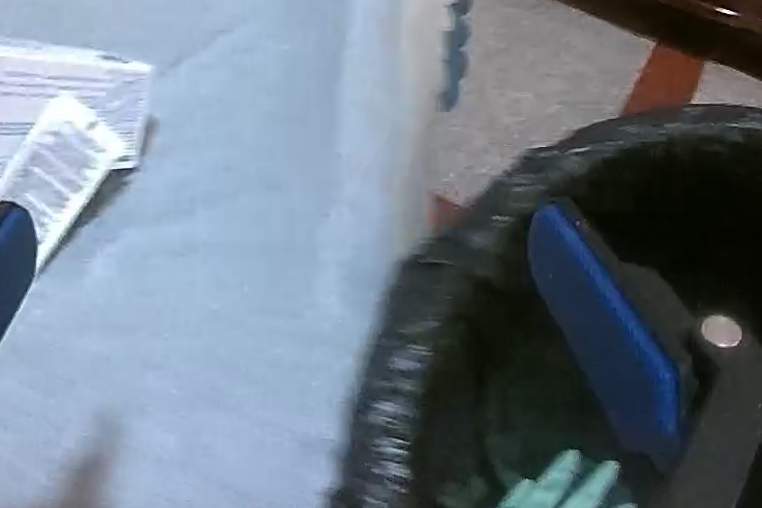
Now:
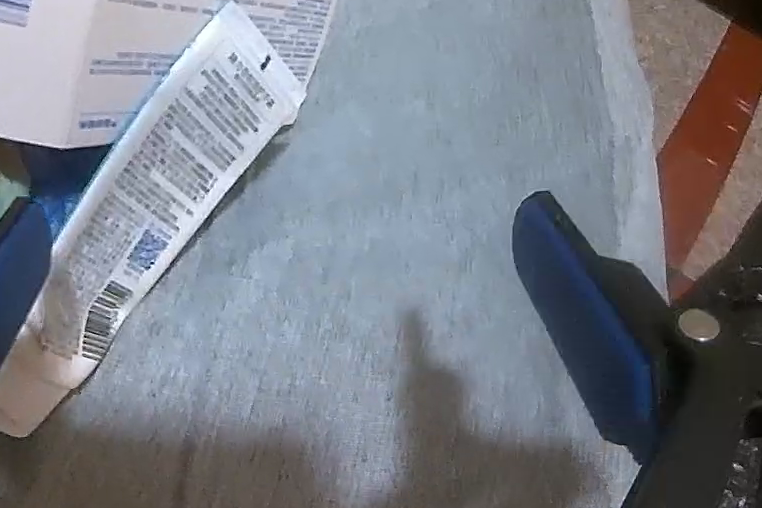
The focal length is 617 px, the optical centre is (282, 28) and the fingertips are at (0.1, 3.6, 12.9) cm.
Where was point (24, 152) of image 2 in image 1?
out of view
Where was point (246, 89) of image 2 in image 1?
[81, 142]
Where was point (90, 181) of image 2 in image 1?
out of view
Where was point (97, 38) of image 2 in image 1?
out of view
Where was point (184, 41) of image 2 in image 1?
[36, 114]
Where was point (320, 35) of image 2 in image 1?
[140, 105]
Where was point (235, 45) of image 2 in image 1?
[70, 115]
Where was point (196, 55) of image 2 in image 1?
[44, 122]
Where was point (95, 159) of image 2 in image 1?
out of view
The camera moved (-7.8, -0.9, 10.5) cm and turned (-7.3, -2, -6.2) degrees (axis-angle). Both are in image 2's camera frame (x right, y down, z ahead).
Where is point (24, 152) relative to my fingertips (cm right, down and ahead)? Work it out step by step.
Same point in image 1: out of view, so can't triangulate
Depth by eye ≈ 15.0 cm
Right of the camera ≈ -6.8 cm
Down from the camera ≈ 3.3 cm
Offset = (right, down, depth) - fingertips = (-6.8, 3.3, 15.0) - (0.1, 3.6, 12.9) = (-6.9, -0.3, 2.1) cm
Would the fingertips close on that exact spot? no
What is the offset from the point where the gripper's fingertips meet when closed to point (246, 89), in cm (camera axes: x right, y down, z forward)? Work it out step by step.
Same point in image 1: (81, 142)
Lens distortion: too large to triangulate
Depth by eye ≈ 17.6 cm
Right of the camera = (x - centre x) × depth / focal length = (246 - 282) × 17.6 / 617 = -1.0 cm
Down from the camera = (y - centre y) × depth / focal length = (89 - 28) × 17.6 / 617 = 1.7 cm
Offset = (right, down, depth) - fingertips = (-1.0, 1.7, 17.6) - (0.1, 3.6, 12.9) = (-1.1, -1.9, 4.7) cm
Would the fingertips close on that exact spot? no
